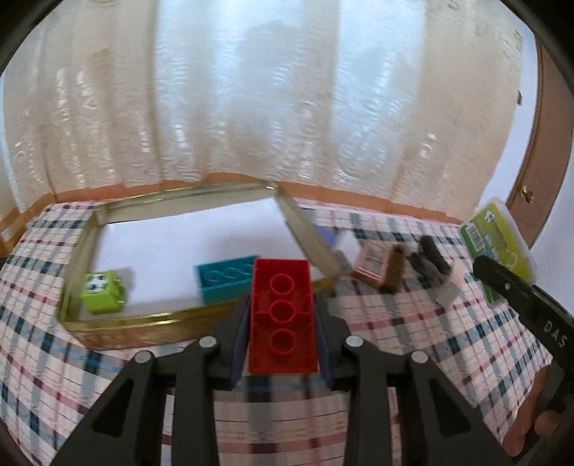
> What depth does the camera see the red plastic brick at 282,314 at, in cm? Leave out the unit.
10.8
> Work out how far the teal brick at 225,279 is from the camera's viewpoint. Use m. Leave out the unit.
0.188
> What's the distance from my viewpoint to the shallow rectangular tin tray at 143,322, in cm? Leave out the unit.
14.1
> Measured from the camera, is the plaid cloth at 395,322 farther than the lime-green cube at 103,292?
yes
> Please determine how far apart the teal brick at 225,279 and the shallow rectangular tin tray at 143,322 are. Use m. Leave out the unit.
0.082
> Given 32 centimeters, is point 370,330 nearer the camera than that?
yes
